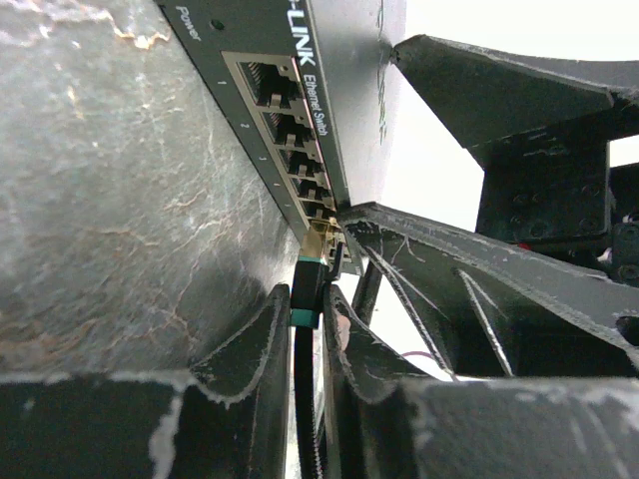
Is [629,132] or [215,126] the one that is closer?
[215,126]

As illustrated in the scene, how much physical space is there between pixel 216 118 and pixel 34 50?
45mm

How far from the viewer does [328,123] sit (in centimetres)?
9.4

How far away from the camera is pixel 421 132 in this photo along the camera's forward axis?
0.640m

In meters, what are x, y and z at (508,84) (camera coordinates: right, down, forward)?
(0.068, -0.056, 0.157)

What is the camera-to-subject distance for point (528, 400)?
0.033 meters

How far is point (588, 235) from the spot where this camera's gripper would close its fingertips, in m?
0.107

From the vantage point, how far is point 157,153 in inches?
2.92

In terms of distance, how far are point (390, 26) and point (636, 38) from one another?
570 mm

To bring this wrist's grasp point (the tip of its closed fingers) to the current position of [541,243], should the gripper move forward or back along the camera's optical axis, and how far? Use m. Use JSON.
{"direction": "forward", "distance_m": 0.023}

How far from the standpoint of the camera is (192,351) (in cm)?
10.0

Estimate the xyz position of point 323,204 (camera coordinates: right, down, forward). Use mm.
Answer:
(1, -11, 137)

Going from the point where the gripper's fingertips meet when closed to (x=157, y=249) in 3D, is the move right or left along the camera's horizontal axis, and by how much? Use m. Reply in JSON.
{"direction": "left", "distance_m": 0.025}

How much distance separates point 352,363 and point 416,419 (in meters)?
0.050

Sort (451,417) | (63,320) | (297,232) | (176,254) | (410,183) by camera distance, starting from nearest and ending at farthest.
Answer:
(451,417) → (63,320) → (176,254) → (297,232) → (410,183)

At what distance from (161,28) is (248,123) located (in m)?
0.029

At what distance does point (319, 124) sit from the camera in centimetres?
9.5

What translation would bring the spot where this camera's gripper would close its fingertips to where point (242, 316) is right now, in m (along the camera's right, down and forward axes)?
(-0.018, 0.004, -0.022)

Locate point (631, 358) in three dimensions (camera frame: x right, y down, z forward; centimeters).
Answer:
(8.8, 3.4, 12.2)

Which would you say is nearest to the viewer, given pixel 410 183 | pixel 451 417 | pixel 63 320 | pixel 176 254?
pixel 451 417

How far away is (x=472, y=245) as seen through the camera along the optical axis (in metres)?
0.119

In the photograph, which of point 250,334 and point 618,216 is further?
point 618,216

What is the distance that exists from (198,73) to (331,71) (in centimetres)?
2.6

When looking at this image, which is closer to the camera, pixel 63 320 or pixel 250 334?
pixel 63 320

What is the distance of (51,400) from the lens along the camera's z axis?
0.106 ft

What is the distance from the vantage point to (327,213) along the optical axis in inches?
5.54

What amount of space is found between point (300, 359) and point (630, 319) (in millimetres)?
89
